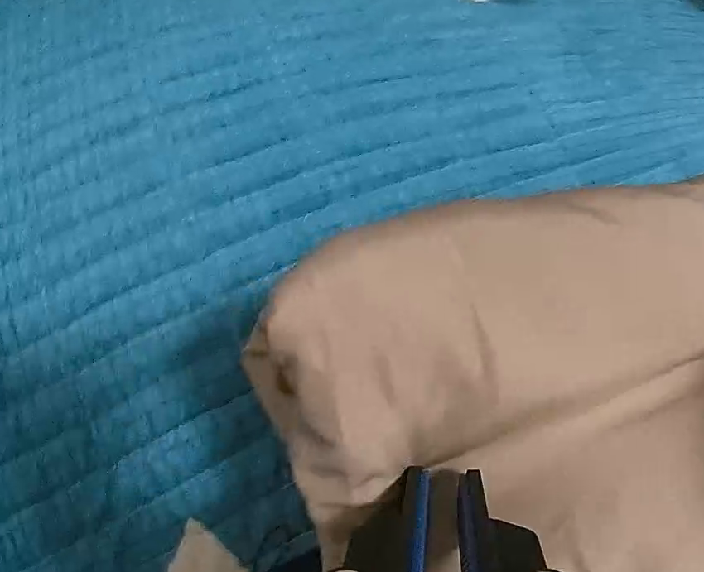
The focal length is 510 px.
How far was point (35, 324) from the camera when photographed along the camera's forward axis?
6.79 inches

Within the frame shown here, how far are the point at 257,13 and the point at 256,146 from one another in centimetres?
8.7

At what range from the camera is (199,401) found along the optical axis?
7.16 inches

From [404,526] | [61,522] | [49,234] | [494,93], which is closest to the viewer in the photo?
[404,526]

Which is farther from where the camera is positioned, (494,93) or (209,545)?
(494,93)

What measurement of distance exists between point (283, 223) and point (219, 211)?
28 millimetres

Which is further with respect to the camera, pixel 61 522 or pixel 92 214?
pixel 92 214

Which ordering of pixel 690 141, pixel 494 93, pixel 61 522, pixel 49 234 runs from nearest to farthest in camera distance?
pixel 61 522
pixel 49 234
pixel 494 93
pixel 690 141

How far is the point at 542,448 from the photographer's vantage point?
126 millimetres

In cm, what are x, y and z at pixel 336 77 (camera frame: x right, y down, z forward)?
(-1.1, -10.4, 23.7)

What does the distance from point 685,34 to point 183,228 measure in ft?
1.521

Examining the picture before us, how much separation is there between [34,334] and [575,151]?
0.287 metres

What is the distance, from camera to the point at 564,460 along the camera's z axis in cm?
12.7

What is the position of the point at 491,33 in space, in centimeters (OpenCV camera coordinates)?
(7.9, -16.0, 27.8)

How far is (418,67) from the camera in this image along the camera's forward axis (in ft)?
0.827

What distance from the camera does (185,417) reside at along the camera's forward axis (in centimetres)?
17.9

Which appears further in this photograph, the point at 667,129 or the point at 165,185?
the point at 667,129

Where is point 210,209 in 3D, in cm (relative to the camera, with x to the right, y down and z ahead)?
(-5.9, -3.2, 20.3)

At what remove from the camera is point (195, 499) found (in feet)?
0.557

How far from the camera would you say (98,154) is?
0.198 meters

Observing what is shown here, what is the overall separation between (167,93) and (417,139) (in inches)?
4.83

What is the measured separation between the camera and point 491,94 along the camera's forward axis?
0.852 ft

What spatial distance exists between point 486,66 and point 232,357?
0.210 m
